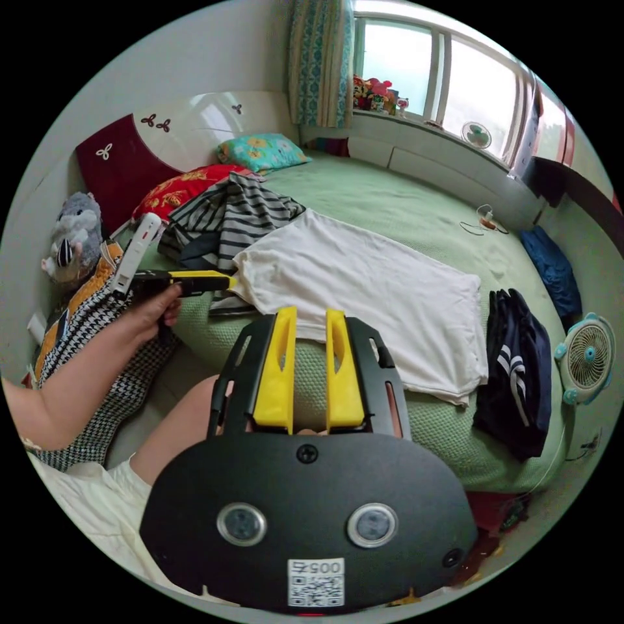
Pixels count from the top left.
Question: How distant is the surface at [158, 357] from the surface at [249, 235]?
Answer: 27.5 in.

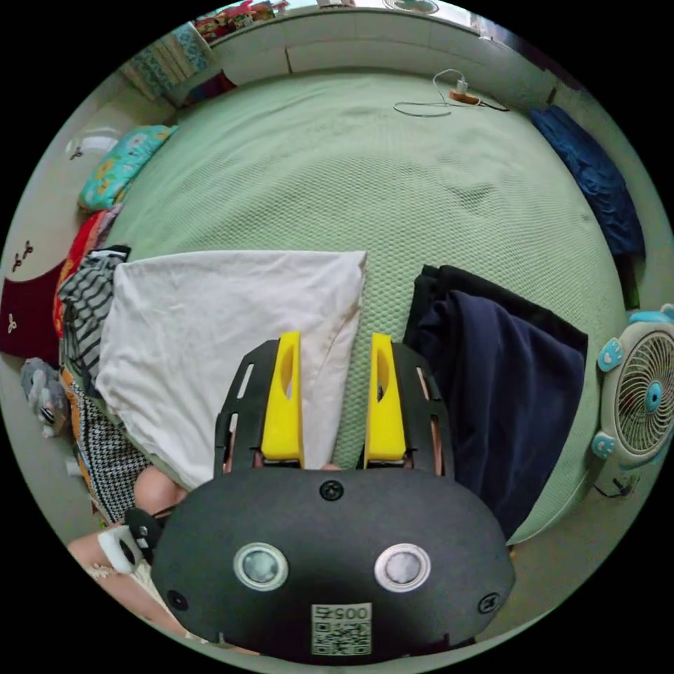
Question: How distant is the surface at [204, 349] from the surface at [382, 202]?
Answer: 11.8 in.

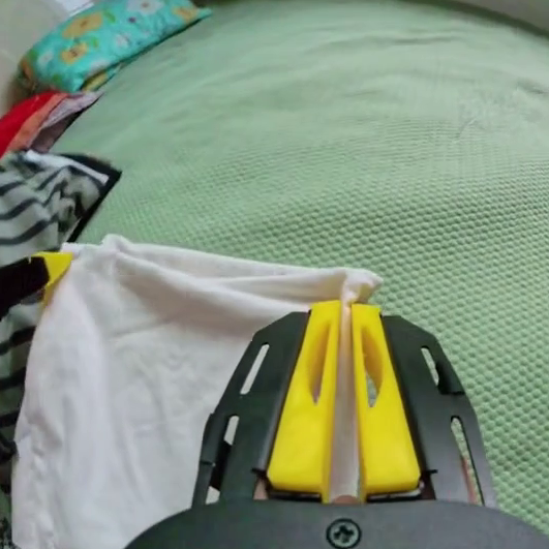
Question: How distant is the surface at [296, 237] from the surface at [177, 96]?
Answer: 14.4 in.

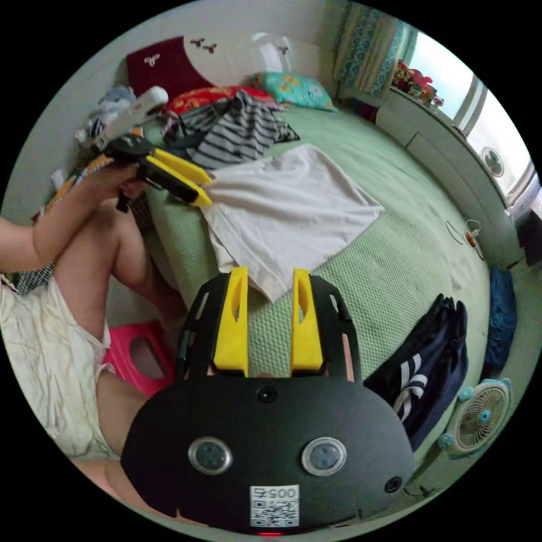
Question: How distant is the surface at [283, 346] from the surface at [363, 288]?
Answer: 6.6 in.

